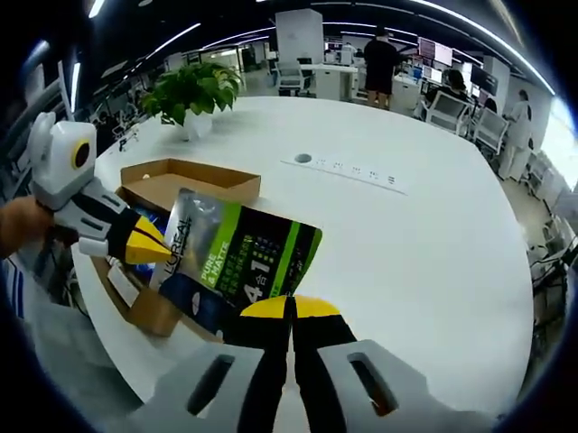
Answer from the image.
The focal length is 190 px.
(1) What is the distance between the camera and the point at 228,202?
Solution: 15.9cm.
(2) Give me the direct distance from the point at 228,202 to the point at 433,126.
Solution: 94.3cm.
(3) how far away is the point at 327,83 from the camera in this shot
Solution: 240.2cm.
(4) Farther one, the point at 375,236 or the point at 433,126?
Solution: The point at 433,126.
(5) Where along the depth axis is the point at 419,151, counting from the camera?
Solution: 46.4cm.
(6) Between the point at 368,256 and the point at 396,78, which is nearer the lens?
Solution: The point at 368,256.
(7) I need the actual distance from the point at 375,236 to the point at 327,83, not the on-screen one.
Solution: 297.7cm.
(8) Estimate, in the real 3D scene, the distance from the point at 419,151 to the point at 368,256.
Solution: 43.2cm.
